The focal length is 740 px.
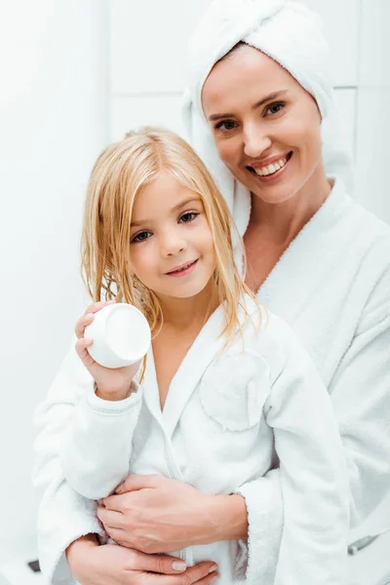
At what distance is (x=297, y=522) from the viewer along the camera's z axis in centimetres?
101

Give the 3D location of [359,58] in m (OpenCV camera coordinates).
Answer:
(0.30, -0.42, 1.33)

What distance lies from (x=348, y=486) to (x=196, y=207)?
450mm

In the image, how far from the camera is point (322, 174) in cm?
132

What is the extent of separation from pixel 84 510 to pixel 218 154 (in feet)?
2.01

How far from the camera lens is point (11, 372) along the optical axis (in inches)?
71.1

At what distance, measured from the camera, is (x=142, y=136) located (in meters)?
1.06

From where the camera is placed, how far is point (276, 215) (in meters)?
1.35

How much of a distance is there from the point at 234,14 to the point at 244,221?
1.22 feet

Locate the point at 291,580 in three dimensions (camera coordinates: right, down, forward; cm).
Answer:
(13, 40, 101)

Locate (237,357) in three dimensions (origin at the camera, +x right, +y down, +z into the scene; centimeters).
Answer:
(6, 9, 103)

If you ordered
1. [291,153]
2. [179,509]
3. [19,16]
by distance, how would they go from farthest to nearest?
[19,16]
[291,153]
[179,509]

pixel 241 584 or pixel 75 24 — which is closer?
pixel 241 584

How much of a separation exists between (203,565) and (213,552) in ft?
0.10

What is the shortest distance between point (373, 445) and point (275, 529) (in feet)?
0.78

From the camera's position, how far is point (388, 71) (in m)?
1.24

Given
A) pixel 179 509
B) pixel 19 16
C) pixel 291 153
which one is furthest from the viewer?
pixel 19 16

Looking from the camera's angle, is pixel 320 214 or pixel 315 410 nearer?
pixel 315 410

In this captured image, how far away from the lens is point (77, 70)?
1783 millimetres

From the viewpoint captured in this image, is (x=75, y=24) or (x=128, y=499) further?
(x=75, y=24)

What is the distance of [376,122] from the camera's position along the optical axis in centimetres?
130

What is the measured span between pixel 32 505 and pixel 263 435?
1.02m

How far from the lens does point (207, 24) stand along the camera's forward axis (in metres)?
1.14
